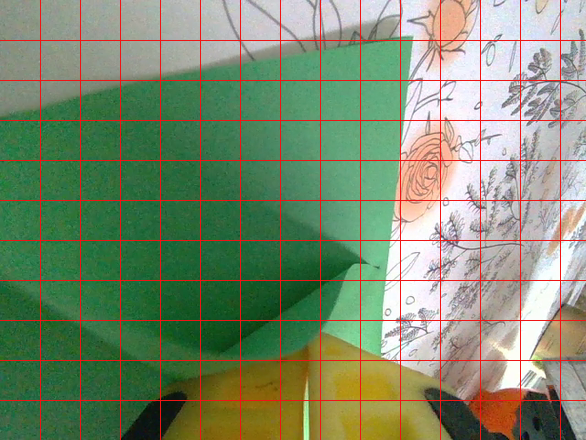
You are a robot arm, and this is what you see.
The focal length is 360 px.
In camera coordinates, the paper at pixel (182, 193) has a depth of 5.4 cm.
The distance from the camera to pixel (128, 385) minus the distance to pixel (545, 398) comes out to -12.7 cm.
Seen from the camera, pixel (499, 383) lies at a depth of 35.7 cm.
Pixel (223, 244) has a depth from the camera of 6.3 cm.
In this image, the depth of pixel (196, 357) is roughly 7.0 cm.
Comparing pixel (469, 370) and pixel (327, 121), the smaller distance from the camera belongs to pixel (327, 121).
